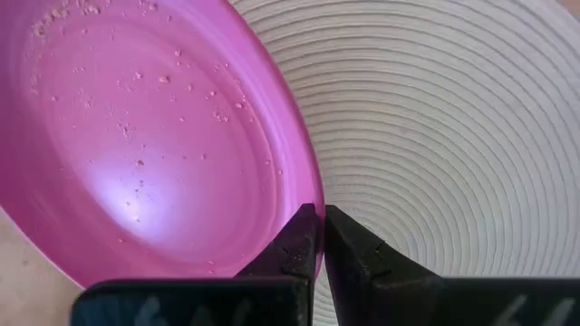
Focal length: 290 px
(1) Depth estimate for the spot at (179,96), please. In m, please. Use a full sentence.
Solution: The image puts the spot at (179,96) at a depth of 0.133 m.
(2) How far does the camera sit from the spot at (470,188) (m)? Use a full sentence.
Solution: The spot at (470,188) has a depth from the camera of 0.177 m.
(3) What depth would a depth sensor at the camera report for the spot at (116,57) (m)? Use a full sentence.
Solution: The image puts the spot at (116,57) at a depth of 0.134 m.
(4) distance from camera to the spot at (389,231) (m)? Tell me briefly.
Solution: The spot at (389,231) is at a depth of 0.189 m.
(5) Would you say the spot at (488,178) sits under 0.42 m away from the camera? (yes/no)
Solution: yes
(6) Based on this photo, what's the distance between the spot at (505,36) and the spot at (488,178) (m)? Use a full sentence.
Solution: The distance of the spot at (505,36) from the spot at (488,178) is about 0.079 m.
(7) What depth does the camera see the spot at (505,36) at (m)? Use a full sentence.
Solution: The distance from the camera to the spot at (505,36) is 0.145 m.
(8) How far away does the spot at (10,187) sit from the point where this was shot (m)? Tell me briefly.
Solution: The spot at (10,187) sits 0.164 m from the camera.
